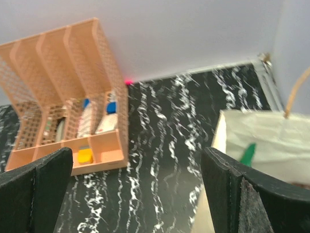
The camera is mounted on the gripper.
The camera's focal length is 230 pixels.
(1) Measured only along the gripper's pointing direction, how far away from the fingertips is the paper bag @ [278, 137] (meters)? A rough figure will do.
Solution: 0.12 m
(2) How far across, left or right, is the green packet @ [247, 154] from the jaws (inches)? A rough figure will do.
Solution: 6 in to the right
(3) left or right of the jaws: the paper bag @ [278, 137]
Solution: right
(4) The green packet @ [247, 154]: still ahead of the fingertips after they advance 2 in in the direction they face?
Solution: yes
